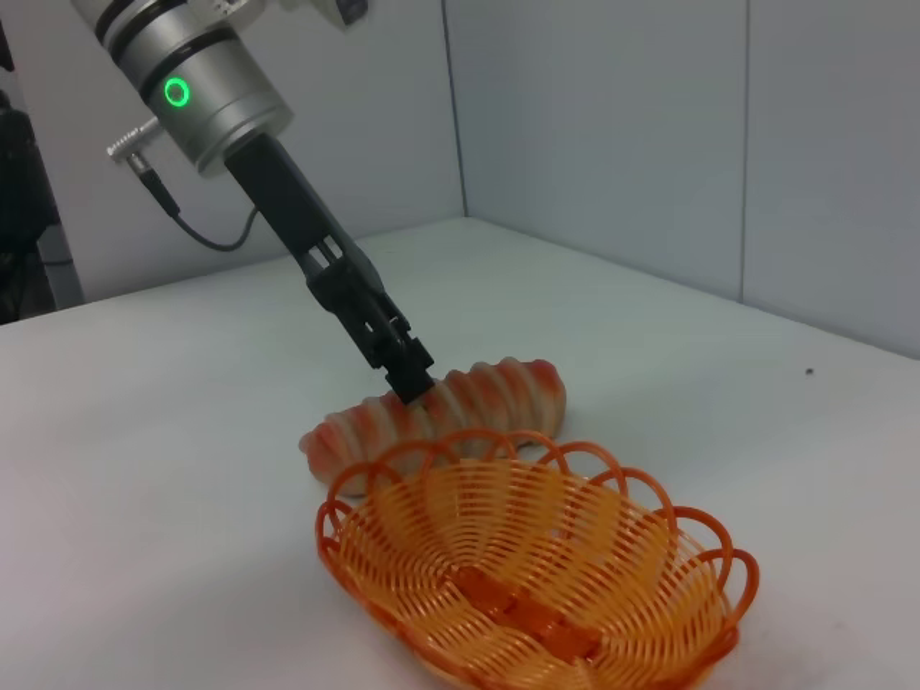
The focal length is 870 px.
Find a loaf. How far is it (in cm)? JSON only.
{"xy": [475, 404], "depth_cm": 45.2}
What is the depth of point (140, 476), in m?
0.492
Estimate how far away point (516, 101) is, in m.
0.828
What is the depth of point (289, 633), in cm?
35.5
